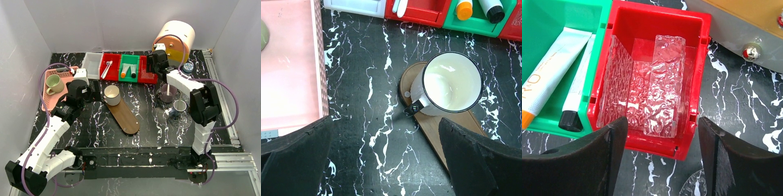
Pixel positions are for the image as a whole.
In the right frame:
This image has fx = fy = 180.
In the direction the gripper is pointing, how far off is the orange-capped tube @ 547,78 (m)? Format: JSON

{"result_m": 0.091}

Distance the end effector must still advance to draw level with the green bin @ 542,25 (m)? Format: JSON

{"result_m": 0.158}

Which way, and how far, should the hand shift sideways to be centered on the green bin @ 542,25 (m)? Format: JSON Use signs: + is right.

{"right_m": -0.171}

Which way is the orange-capped tube @ 547,78 from the fingertips, left or right, and how far (m)? Format: JSON Count right as positive.

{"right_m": -0.155}

